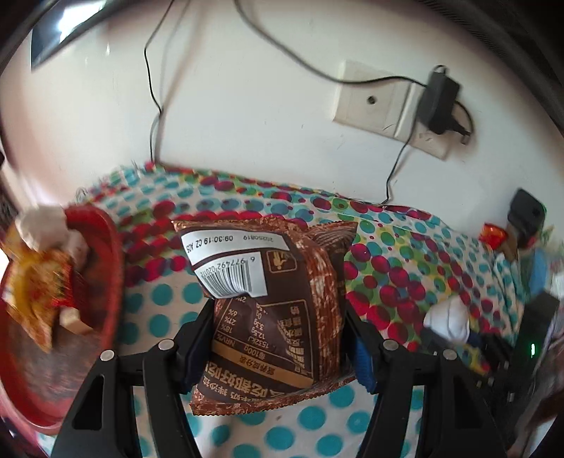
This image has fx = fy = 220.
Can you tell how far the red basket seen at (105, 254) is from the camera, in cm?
22.0
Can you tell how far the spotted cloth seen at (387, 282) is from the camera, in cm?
23.7
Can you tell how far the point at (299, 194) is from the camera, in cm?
32.0
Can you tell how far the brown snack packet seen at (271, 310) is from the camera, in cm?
8.4
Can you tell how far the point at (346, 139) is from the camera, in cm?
26.0
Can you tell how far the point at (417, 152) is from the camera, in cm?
24.1
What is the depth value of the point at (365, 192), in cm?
31.8
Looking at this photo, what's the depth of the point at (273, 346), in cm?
8.2
